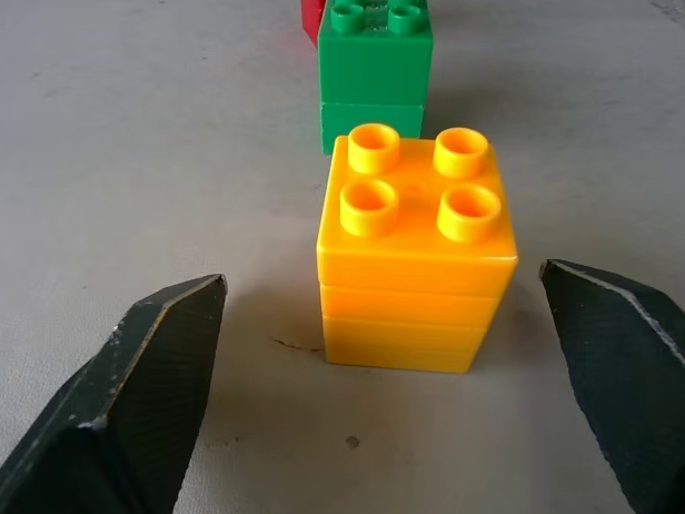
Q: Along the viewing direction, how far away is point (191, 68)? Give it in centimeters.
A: 17.3 centimeters
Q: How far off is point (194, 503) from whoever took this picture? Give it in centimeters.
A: 7.7 centimeters
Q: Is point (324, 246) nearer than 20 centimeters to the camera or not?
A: Yes
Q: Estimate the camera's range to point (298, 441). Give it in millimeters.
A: 85 millimeters
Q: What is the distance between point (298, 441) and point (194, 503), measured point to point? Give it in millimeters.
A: 21 millimeters
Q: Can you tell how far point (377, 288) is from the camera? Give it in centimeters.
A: 7.8 centimeters
